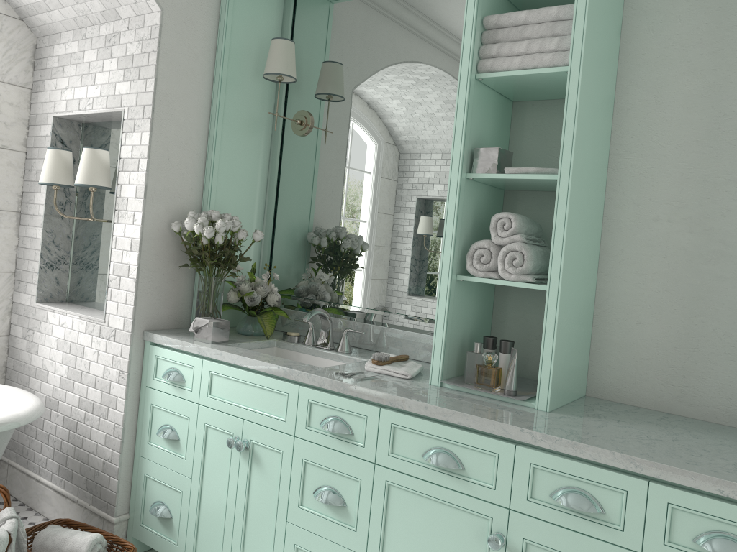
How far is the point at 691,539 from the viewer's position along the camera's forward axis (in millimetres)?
1770

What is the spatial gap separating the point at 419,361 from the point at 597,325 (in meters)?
0.86

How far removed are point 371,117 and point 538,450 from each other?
196cm

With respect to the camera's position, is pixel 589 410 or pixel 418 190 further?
pixel 418 190

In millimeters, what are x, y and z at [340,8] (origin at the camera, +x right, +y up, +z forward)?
(-153, 1327, 3519)

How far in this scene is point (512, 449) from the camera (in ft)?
6.81

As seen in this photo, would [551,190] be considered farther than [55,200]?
No

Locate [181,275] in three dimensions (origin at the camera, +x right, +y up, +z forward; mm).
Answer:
(-992, -141, 3386)

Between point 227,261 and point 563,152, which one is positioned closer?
point 563,152

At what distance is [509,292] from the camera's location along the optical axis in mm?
2873

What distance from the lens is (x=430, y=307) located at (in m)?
3.10

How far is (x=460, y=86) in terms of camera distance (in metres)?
2.57

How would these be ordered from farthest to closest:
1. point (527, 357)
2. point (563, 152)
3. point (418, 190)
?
point (418, 190)
point (527, 357)
point (563, 152)

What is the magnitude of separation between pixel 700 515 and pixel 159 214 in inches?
104

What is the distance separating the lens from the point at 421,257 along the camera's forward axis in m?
3.14

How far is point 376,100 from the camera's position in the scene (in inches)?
132

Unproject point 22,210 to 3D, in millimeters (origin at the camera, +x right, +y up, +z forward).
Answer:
(-2087, 231, 3848)

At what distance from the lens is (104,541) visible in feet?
8.94

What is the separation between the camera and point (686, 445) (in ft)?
6.67

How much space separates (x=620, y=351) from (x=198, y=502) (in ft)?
6.51

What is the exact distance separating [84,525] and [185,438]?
605 millimetres

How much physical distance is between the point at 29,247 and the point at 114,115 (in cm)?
102

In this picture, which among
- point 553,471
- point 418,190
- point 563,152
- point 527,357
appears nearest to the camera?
point 553,471
